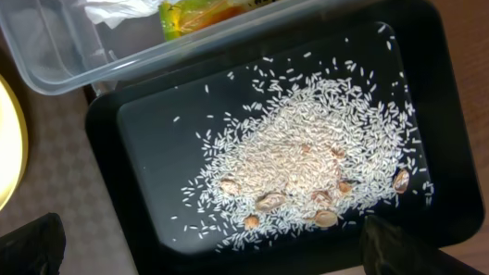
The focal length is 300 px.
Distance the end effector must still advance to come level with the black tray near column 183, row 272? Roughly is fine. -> It's 13 cm.
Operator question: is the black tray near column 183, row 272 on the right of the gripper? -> no
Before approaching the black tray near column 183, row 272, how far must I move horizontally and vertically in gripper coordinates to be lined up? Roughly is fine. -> Move the gripper 2 cm left and 17 cm down.
